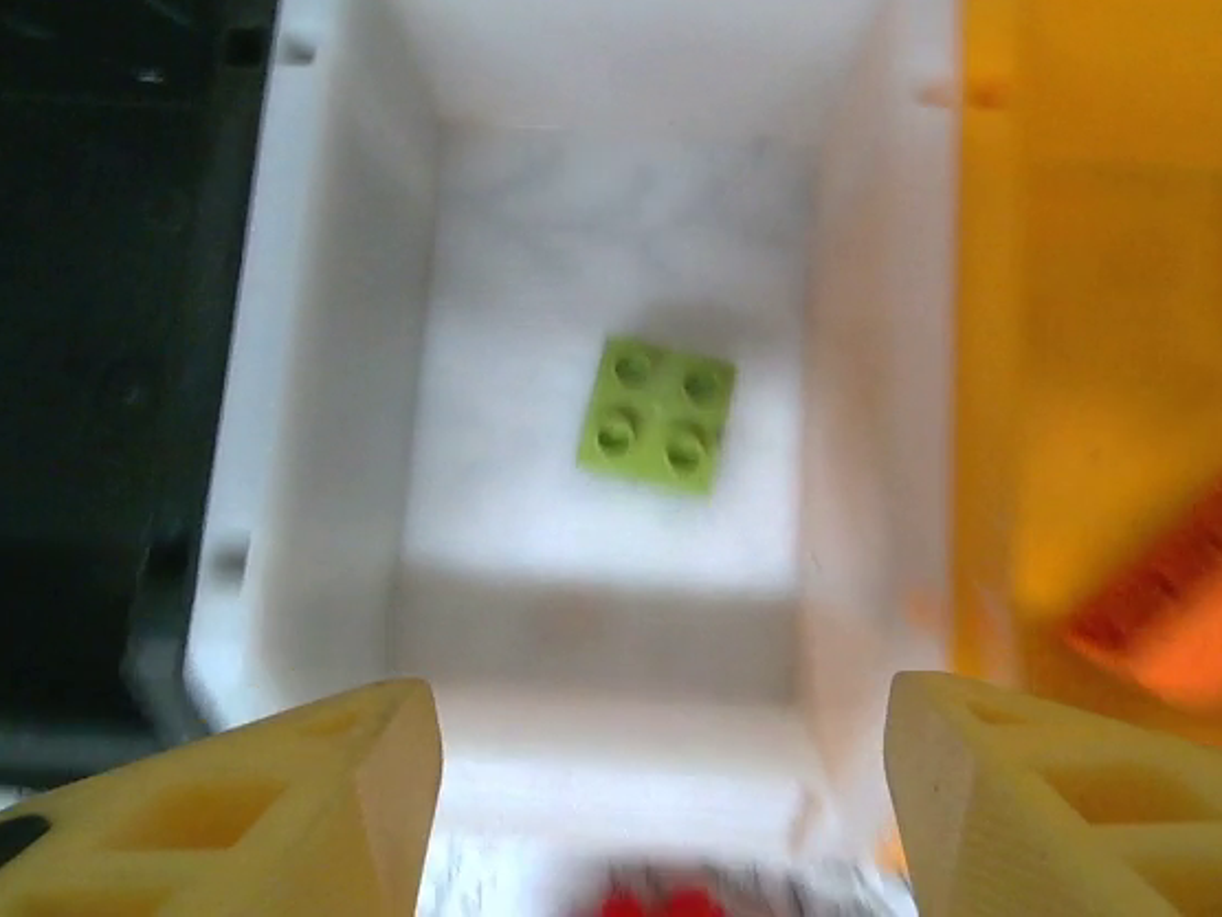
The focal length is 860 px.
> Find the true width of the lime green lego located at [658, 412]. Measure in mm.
31 mm
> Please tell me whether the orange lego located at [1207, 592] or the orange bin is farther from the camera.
the orange bin
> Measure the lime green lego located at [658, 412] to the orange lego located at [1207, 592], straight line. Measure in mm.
127 mm
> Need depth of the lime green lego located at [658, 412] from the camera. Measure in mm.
196 mm
